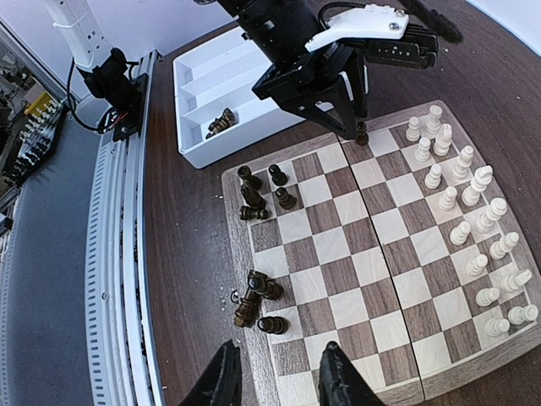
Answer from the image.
Prompt: Which is closer to the end-of-arm tool, the dark pawn @ 279,177 or the board @ 363,258?
Response: the board

